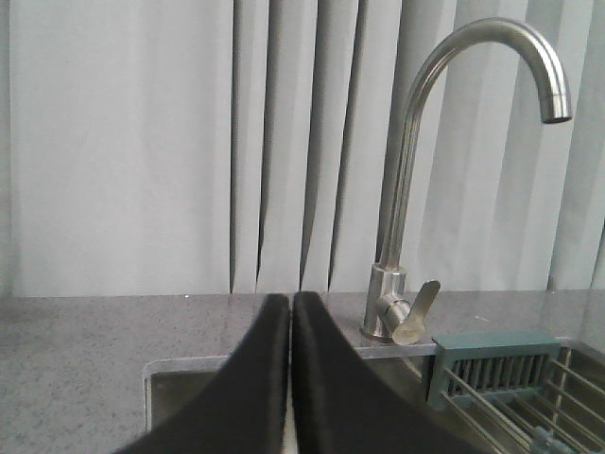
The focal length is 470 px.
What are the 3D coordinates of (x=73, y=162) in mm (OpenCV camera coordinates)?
(-270, -62, 588)

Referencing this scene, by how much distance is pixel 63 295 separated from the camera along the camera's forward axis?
621 mm

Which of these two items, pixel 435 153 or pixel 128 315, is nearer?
pixel 128 315

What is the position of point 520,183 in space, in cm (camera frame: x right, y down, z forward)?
(39.5, -5.0, 80.1)

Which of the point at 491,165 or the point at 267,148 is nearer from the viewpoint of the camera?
the point at 267,148

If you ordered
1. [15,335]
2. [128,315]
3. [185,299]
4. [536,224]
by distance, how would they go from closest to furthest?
[15,335] < [128,315] < [185,299] < [536,224]

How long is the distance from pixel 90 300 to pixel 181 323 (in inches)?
5.32

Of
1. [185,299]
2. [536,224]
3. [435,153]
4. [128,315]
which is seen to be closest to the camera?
[128,315]

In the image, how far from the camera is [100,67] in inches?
22.83

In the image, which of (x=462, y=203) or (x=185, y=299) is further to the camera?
(x=462, y=203)

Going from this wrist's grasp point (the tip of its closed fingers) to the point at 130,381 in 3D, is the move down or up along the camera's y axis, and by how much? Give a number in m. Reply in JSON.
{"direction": "down", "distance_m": 0.133}

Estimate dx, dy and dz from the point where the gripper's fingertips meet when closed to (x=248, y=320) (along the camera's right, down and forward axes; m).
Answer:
(-0.054, 0.111, 0.489)

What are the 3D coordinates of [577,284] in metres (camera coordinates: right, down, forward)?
(0.546, 0.136, 0.890)

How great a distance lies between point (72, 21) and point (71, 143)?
14.6 cm

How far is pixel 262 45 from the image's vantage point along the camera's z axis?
0.61 meters

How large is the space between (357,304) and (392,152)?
9.24 inches

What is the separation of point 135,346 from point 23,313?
15.8 centimetres

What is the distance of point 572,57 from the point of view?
2.465ft

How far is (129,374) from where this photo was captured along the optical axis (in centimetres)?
46.6

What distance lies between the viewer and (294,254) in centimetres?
70.4

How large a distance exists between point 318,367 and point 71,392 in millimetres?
424

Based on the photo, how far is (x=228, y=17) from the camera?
0.60 metres

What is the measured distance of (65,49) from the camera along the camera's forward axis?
0.57 m

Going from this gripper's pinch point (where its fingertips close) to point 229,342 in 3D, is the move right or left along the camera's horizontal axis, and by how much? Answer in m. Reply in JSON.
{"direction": "left", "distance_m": 0.071}

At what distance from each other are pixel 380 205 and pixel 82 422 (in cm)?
49.4

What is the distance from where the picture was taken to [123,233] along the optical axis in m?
0.63

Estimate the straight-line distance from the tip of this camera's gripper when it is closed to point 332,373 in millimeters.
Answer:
42
